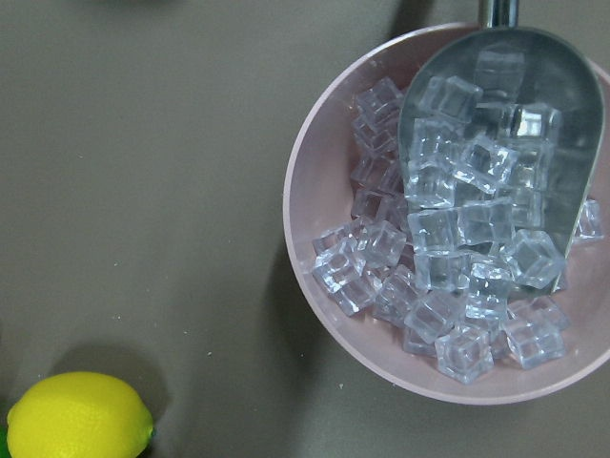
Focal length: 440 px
**Question:** What's the range from the camera to the spot at pixel x=75, y=118? [cm] A rough figure will do. Just the number.
**Answer:** 35

**Question:** Can you see a lemon?
**Answer:** Yes.

**Question:** Locate a metal scoop with one point.
**Answer:** x=571, y=115

